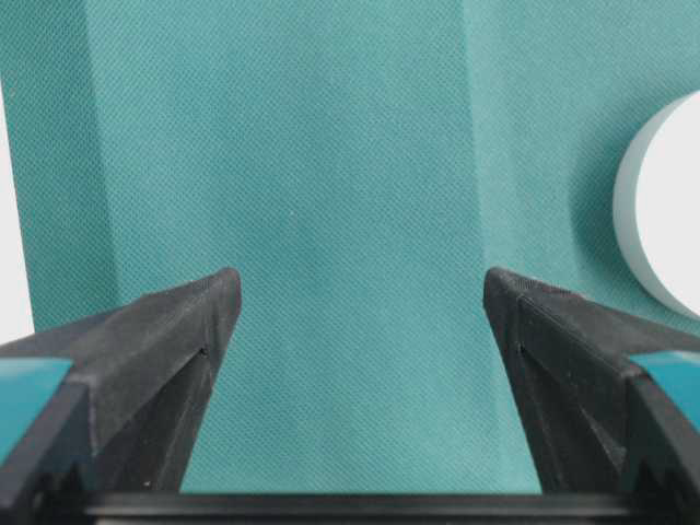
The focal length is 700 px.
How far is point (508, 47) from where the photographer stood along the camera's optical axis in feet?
0.711

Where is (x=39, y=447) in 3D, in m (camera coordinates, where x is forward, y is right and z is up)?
(0.089, -0.038, -0.024)

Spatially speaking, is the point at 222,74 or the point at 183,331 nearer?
the point at 183,331

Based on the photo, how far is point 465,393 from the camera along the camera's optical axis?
0.719ft

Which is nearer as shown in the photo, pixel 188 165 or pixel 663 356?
pixel 663 356

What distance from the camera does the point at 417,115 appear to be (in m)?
0.217

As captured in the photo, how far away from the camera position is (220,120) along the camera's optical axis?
217mm

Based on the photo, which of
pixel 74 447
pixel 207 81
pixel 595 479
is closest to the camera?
pixel 74 447

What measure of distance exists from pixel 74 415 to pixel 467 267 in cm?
14.8

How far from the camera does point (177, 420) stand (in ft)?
0.438

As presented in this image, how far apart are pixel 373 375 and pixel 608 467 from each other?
0.343 ft

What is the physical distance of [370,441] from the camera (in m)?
0.219

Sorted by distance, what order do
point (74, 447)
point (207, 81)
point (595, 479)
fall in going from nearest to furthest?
1. point (74, 447)
2. point (595, 479)
3. point (207, 81)

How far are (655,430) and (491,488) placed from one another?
0.144 metres

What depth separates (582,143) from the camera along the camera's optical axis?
218mm

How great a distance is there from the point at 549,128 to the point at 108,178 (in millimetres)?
138

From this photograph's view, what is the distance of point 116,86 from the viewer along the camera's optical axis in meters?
0.216

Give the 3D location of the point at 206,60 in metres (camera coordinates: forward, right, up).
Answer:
(0.216, -0.041, 0.061)

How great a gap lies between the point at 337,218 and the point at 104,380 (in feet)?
0.414

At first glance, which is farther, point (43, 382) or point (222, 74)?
point (222, 74)

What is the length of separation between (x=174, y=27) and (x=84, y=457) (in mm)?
156

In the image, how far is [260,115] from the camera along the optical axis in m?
0.217

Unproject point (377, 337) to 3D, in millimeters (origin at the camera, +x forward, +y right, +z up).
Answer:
(219, 12, -25)
